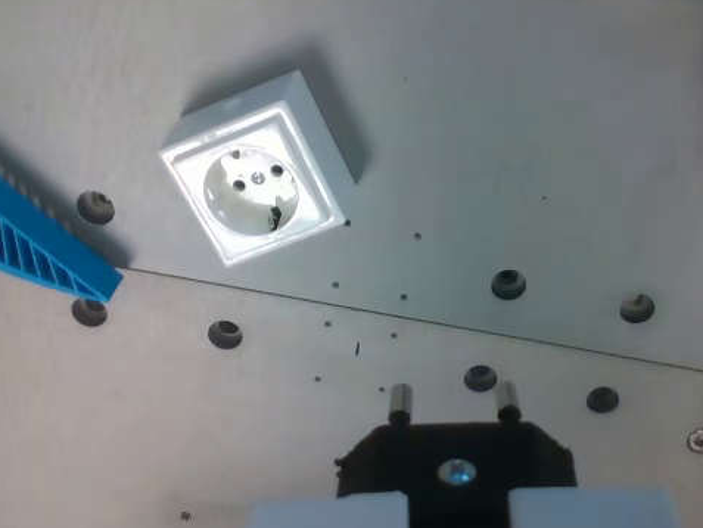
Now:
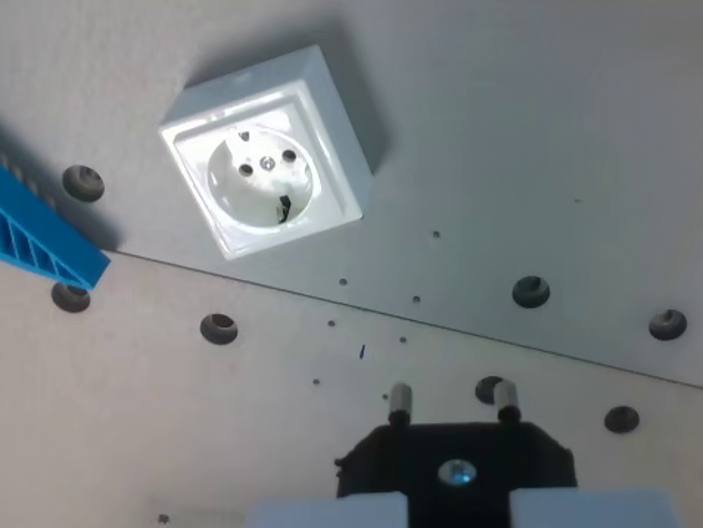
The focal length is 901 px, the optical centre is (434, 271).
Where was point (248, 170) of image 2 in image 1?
[241, 185]
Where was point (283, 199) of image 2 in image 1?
[274, 210]
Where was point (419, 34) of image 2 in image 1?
[389, 55]
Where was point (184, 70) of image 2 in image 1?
[181, 99]
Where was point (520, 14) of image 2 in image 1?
[479, 31]
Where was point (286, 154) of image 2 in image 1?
[274, 168]
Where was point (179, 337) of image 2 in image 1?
[189, 344]
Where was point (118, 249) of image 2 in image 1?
[130, 266]
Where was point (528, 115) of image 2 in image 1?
[493, 122]
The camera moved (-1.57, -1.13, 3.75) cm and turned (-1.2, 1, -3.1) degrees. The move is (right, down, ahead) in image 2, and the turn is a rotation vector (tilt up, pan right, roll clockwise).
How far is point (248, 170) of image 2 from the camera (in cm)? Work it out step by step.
Match in image 1: (241, 185)
Lens distortion: small
Corrected for the turn = (241, 185) rotated by (1.2, -1, 3.1) degrees = (230, 155)
Parallax in x = 230 - 248 = -18 px
Pixels from centre = 230 - 434 = -204 px
Depth = (focal length × move right - pixels from centre × move ahead) / parallax = (901 × (-1.57) - (-204) × 3.75) / (-18) = (-1414.57 - (-765)) / (-18) = -649.57 / (-18) = 36.1 cm
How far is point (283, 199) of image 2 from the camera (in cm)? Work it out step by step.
Match in image 1: (274, 210)
Lens distortion: small
Corrected for the turn = (274, 210) rotated by (1.2, -1, 3.1) degrees = (262, 182)
Parallax in x = 262 - 283 = -21 px
Pixels from centre = 262 - 434 = -172 px
Depth = (focal length × move right - pixels from centre × move ahead) / parallax = (901 × (-1.57) - (-172) × 3.75) / (-21) = (-1414.57 - (-645)) / (-21) = -769.57 / (-21) = 36.6 cm
